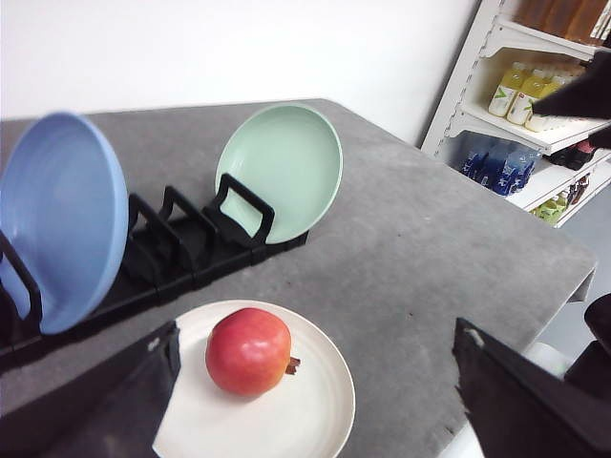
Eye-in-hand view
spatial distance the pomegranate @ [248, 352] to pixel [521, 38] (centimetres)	145.2
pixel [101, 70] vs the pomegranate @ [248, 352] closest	pomegranate @ [248, 352]
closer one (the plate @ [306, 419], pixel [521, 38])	plate @ [306, 419]
